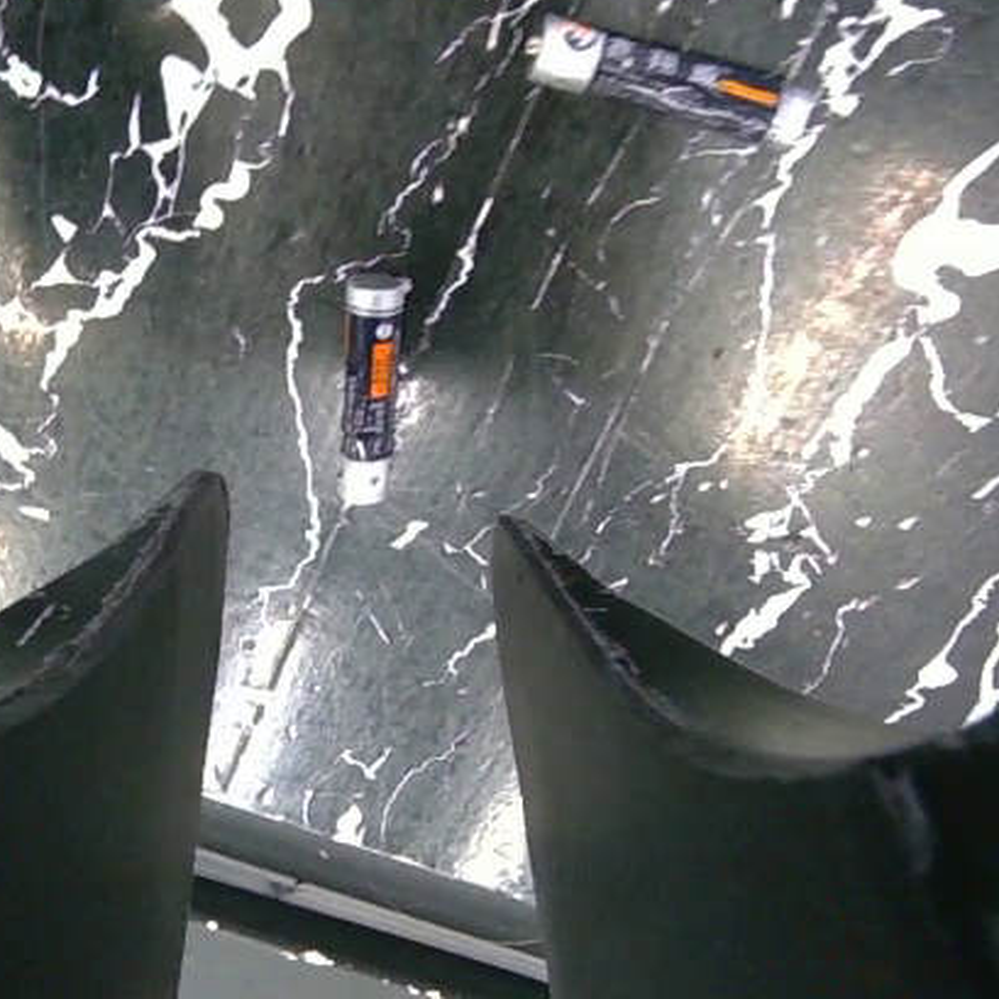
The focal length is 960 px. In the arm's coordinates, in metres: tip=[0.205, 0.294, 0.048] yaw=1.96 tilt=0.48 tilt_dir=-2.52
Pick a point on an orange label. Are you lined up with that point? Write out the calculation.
Orange label: at (382, 387)
Where the gripper would land: (375, 465)
Offset right in the picture: about 0.001 m
Offset up in the picture: about 0.016 m
Picture right, in the arm's axes = (cos(yaw), sin(yaw)) = (cos(1.96), sin(1.96)) = (-0.379, 0.925)
Picture up, in the arm's axes = (-sin(yaw), cos(yaw)) = (-0.925, -0.379)
Move = offset right * picture right + offset up * picture up = 0.001 * (-0.379, 0.925) + 0.016 * (-0.925, -0.379) = (-0.015, -0.005) m
Goal = tip + move = (0.205, 0.294) + (-0.015, -0.005) = (0.190, 0.289) m
Distance to move = sqrt((-0.015)^2 + (-0.005)^2) = 0.016 m
Lined up (within 0.02 m)? 0.016 < 0.02, so yes
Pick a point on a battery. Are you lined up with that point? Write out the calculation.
Battery: at (716, 94)
Where the gripper would land: (375, 465)
Offset right in the picture: about 0.052 m
Offset up in the picture: about 0.065 m
Picture right, in the arm's axes = (cos(yaw), sin(yaw)) = (cos(1.96), sin(1.96)) = (-0.379, 0.925)
Picture up, in the arm's axes = (-sin(yaw), cos(yaw)) = (-0.925, -0.379)
Move = offset right * picture right + offset up * picture up = 0.052 * (-0.379, 0.925) + 0.065 * (-0.925, -0.379) = (-0.080, 0.023) m
Goal = tip + move = (0.205, 0.294) + (-0.080, 0.023) = (0.125, 0.317) m
Distance to move = sqrt((-0.080)^2 + 0.023^2) = 0.083 m
Lined up (within 0.02 m)? 0.083 >= 0.02, so no
